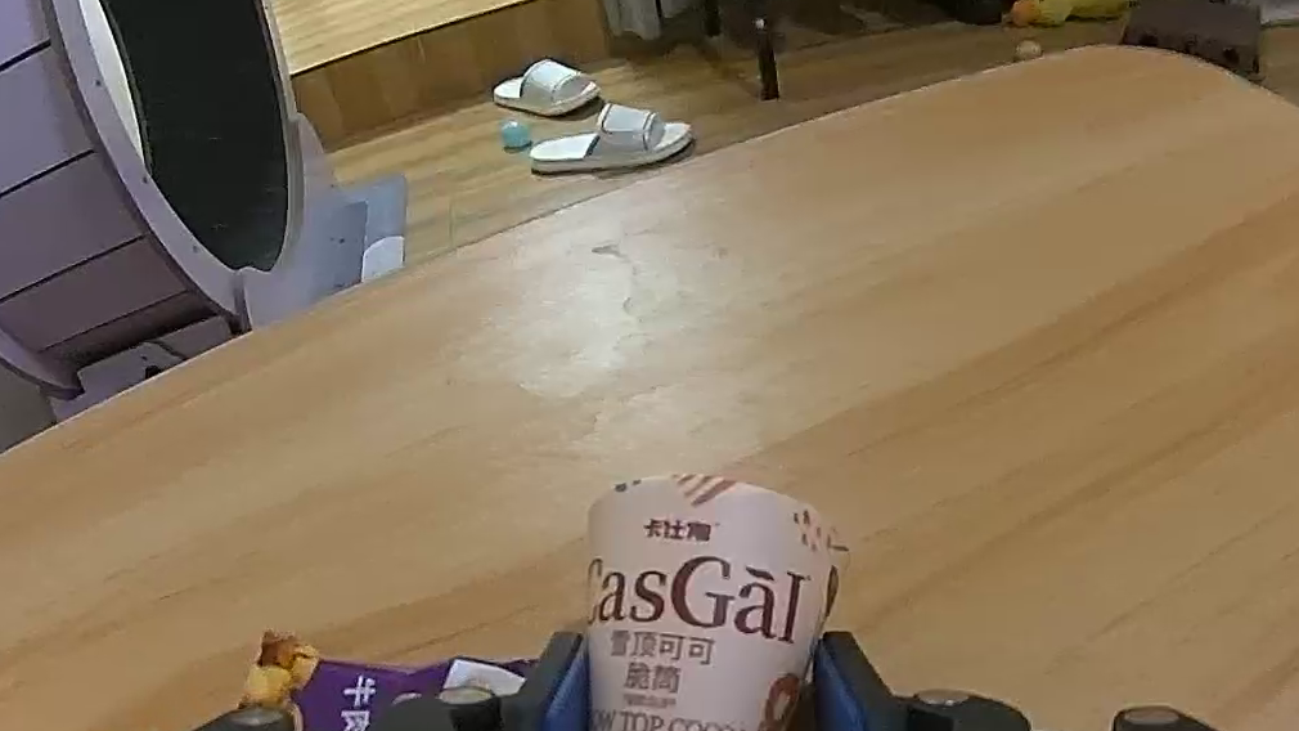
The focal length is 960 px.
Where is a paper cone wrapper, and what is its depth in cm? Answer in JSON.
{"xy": [711, 579], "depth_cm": 12.7}
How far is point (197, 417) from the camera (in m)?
0.27
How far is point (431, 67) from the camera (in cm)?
179.9
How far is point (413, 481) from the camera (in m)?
0.23
